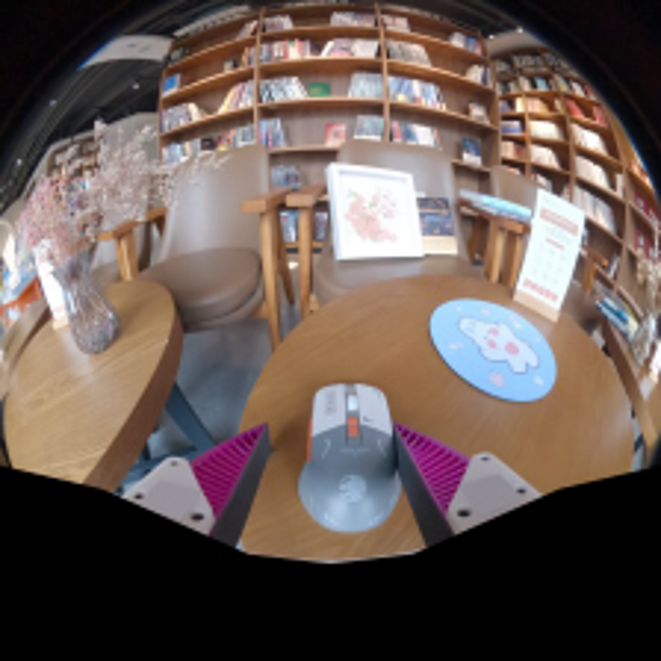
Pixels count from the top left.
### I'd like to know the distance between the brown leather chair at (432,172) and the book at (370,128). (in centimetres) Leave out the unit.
90.3

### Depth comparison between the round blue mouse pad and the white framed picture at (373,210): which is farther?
white framed picture

